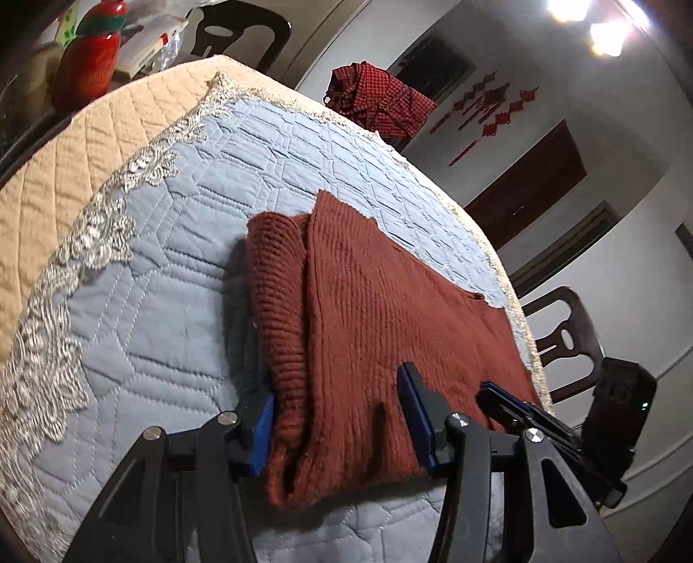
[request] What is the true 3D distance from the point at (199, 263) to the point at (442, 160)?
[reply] Estimated: 309.6 centimeters.
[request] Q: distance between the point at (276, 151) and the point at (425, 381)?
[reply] Approximately 24.6 centimeters.
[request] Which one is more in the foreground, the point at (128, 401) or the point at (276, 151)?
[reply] That would be the point at (128, 401).
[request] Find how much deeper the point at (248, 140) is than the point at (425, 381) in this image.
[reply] 7.0 centimeters, approximately.
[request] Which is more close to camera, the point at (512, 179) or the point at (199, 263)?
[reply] The point at (199, 263), I think.
